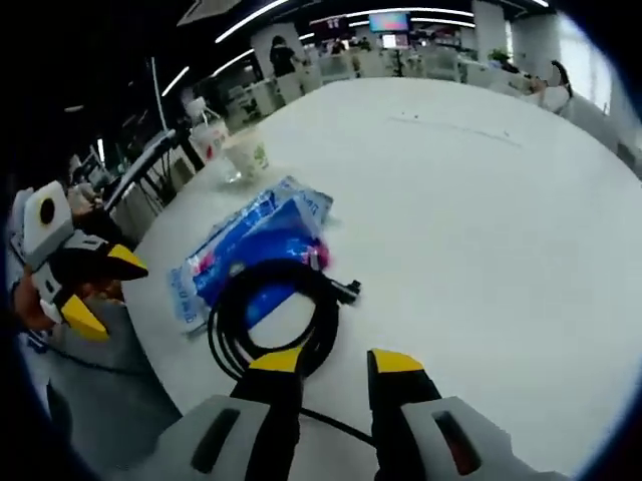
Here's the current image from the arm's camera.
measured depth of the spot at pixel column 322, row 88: 748mm.
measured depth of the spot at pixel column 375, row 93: 524mm.
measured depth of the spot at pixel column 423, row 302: 153mm.
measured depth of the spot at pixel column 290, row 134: 432mm.
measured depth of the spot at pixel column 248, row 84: 3262mm.
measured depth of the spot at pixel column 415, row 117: 354mm.
